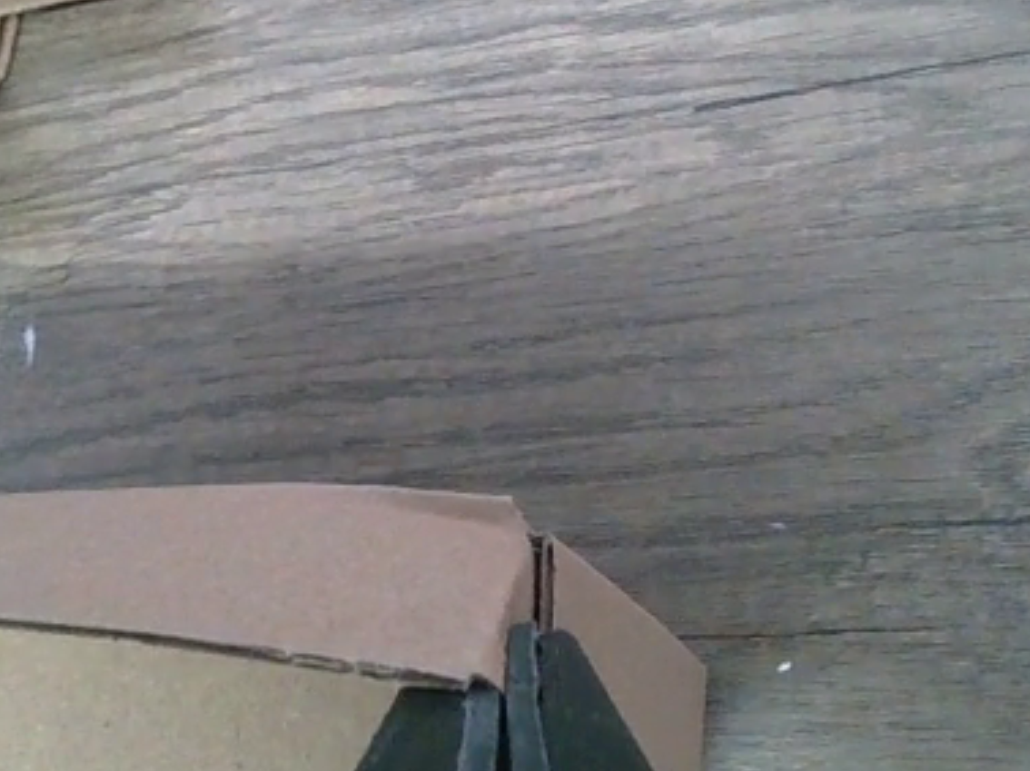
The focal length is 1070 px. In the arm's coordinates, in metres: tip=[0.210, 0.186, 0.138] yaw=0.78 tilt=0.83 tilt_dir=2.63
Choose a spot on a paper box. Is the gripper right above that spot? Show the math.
Paper box: at (102, 674)
Where the gripper would land: (500, 702)
Gap right in the image ≈ -0.040 m
Gap up in the image ≈ 0.003 m
Image right, in the arm's axes = (cos(yaw), sin(yaw)) = (cos(0.78), sin(0.78)) = (0.711, 0.703)
Image up, in the arm's axes = (-sin(yaw), cos(yaw)) = (-0.703, 0.711)
Move = gap right × image right + gap up × image up = -0.040 × (0.711, 0.703) + 0.003 × (-0.703, 0.711) = (-0.031, -0.026) m
Target = tip + move = (0.210, 0.186) + (-0.031, -0.026) = (0.179, 0.160) m
Distance to move = √((-0.031)² + (-0.026)²) = 0.040 m
Lined up (within 0.02 m)? 0.040 ≥ 0.02, so no
